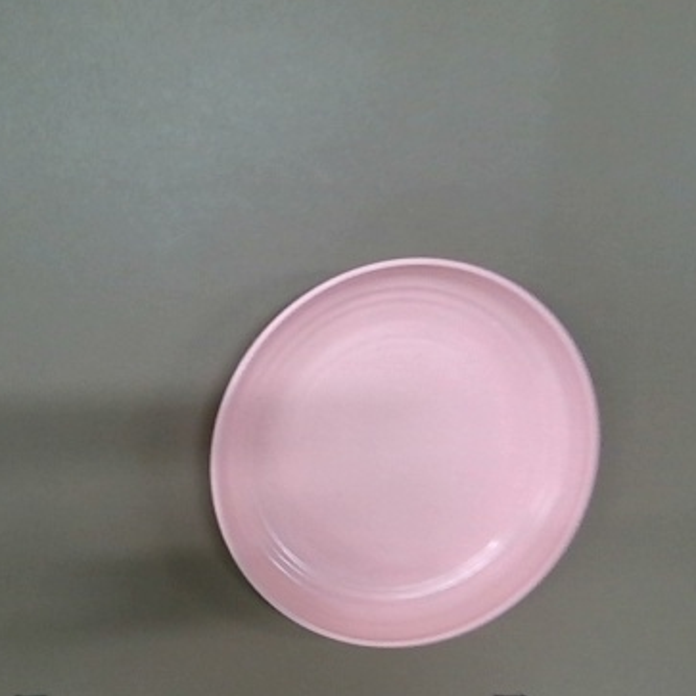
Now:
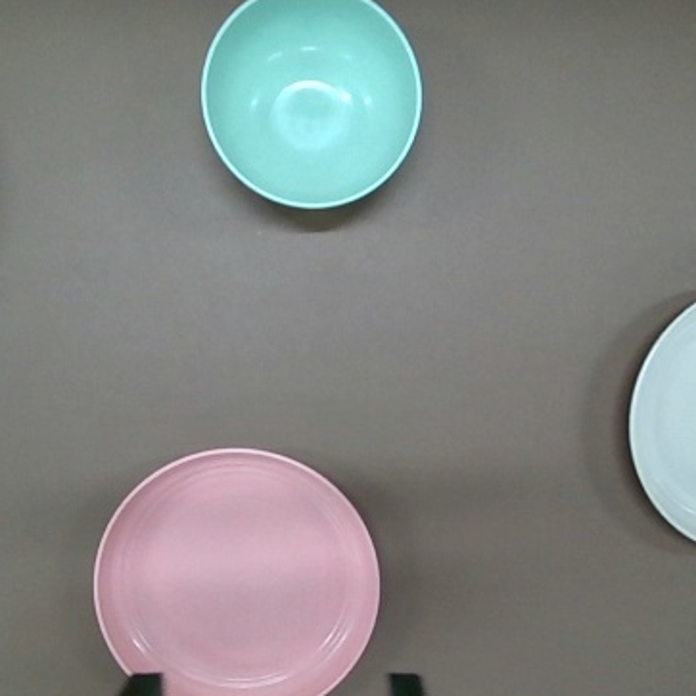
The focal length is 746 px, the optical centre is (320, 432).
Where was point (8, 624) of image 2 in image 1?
[102, 493]
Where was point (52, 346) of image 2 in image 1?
[199, 60]
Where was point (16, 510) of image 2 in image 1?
[124, 322]
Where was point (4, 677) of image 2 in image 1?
[92, 572]
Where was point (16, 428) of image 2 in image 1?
[133, 190]
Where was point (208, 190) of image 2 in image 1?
out of view
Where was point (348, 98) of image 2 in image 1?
out of view
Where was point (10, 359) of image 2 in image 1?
[130, 75]
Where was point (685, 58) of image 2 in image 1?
out of view
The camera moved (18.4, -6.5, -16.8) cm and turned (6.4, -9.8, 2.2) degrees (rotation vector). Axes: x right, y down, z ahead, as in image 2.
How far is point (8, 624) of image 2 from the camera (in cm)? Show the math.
Match in image 1: (102, 493)
Lens distortion: small
With the camera's turn undone = (102, 493) rotated by (-6.4, 9.8, -2.2) degrees = (237, 580)
Shift in x = 237 − 8 = 229 px
Pixels from centre = 237 − 320 = -83 px
Depth = (focal length × move right − pixels from centre × move ahead) ÷ shift = (746 × 18.4 − (-83) × (-16.8)) ÷ 229 = (13726.4 − 1394.4) ÷ 229 = 12332 ÷ 229 = 53.9 cm
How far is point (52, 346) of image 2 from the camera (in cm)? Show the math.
Match in image 1: (199, 60)
Lens distortion: small
With the camera's turn undone = (199, 60) rotated by (-6.4, 9.8, -2.2) degrees = (319, 166)
Shift in x = 319 − 52 = 267 px
Pixels from centre = 319 − 320 = -1 px
Depth = (focal length × move right − pixels from centre × move ahead) ÷ shift = (746 × 18.4 − (-1) × (-16.8)) ÷ 267 = (13726.4 − 16.8) ÷ 267 = 13709.6 ÷ 267 = 51.3 cm
